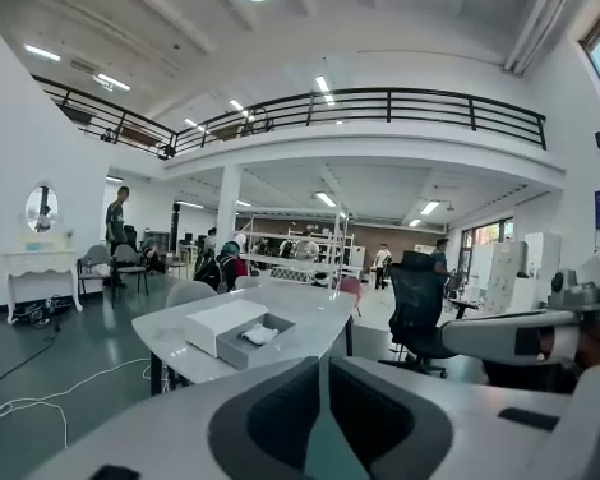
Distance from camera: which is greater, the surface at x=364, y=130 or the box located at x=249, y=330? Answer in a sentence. The surface at x=364, y=130 is the more distant one.
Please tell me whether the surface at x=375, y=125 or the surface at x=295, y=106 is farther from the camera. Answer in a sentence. The surface at x=295, y=106 is the more distant one.
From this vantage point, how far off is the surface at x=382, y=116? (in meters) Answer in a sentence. It's about 2.53 m away.
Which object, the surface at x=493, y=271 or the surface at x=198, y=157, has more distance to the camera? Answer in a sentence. It's the surface at x=198, y=157.
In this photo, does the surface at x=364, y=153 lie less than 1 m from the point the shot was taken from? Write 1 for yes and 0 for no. 0
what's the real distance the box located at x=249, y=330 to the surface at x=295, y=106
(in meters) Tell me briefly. Roughly 3.70 m in a straight line.
